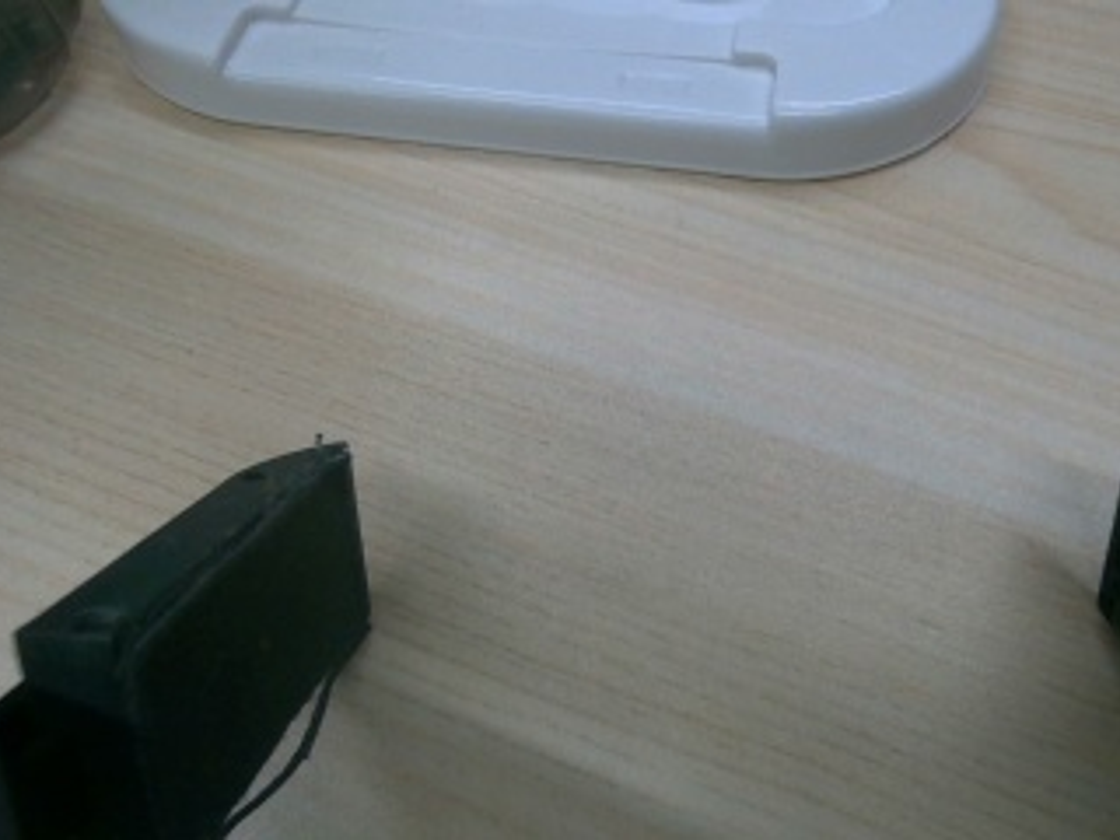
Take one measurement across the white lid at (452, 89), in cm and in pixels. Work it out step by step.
Real span ≈ 14.7 cm
Endpoints: (155, 89), (981, 89)
Span in the image = 981 − 155 = 826 px
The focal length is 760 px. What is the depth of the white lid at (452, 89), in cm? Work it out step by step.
Distance from the camera = focal length × real span / span in the image = 760 × 14.7 / 826 = 13.5 cm
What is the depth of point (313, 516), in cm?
7.1
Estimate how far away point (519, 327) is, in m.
0.117
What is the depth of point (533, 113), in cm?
12.6
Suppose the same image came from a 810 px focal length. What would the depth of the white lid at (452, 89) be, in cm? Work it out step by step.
Distance from the camera = focal length × real span / span in the image = 810 × 14.7 / 826 = 14.4 cm
